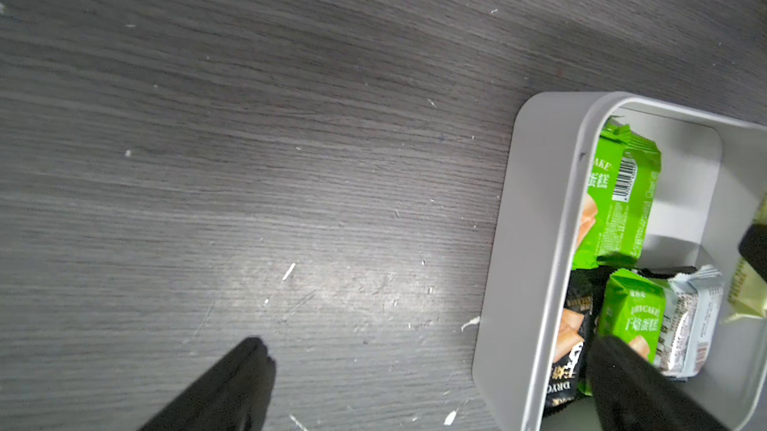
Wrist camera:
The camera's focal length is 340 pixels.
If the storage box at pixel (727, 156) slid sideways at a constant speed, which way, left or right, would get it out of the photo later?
left
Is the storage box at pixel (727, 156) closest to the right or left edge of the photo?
right
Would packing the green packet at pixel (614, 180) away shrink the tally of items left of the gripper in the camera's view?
no
